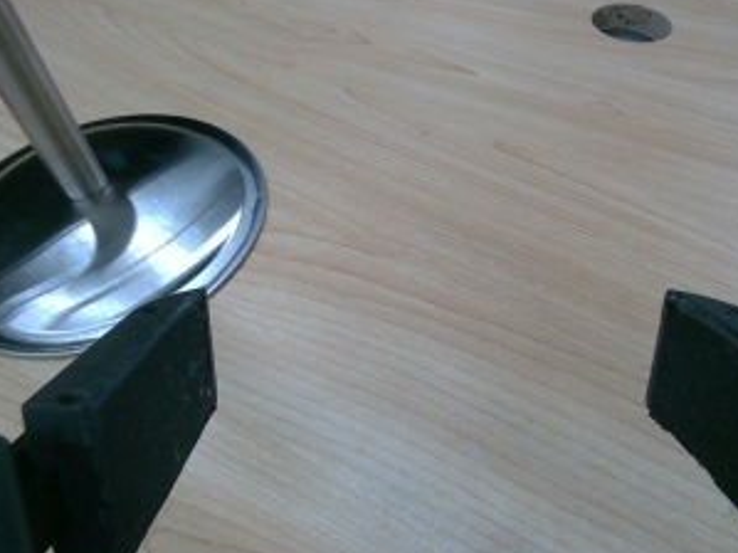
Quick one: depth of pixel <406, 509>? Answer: 6.5 in.
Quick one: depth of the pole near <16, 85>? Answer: 7.4 in.
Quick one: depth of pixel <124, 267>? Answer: 8.8 in.
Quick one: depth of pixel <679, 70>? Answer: 11.9 in.
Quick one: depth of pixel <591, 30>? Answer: 13.1 in.
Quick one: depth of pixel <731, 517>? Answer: 6.3 in.
